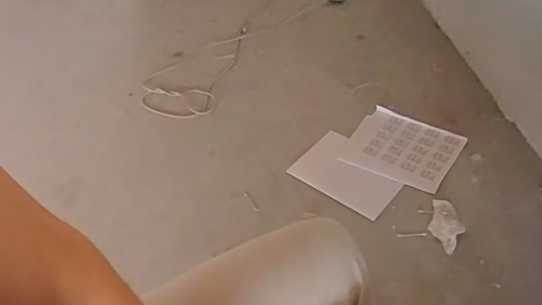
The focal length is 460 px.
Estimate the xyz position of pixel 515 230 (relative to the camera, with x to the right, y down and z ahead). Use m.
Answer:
(0.607, 0.192, 1.129)

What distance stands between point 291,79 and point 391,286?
2.840 ft

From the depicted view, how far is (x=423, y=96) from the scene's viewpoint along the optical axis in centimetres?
149.1

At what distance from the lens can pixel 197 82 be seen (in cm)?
166.6

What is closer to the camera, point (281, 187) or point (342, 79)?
point (281, 187)

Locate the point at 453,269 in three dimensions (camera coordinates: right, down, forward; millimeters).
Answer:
(423, 272, 1061)

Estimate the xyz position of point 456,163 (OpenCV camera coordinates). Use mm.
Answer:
(512, 29, 1261)

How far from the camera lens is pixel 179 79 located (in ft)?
5.869

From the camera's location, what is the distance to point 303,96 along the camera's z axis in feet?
5.244

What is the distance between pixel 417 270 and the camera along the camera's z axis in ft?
3.512

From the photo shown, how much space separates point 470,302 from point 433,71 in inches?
33.27

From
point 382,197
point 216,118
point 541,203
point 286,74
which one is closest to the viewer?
point 541,203

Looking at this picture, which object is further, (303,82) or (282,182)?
(303,82)

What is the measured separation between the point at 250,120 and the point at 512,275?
34.27 inches

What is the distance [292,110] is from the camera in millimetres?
1545

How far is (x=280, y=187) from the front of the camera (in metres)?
1.312

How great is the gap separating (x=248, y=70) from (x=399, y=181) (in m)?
0.684

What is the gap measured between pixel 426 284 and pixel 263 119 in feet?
2.411

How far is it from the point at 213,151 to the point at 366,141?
46.8 cm

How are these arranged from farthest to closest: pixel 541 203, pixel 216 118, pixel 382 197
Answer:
pixel 216 118
pixel 382 197
pixel 541 203

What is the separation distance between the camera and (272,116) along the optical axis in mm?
1526

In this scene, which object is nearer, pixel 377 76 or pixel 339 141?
pixel 339 141

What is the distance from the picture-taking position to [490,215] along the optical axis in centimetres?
117.9
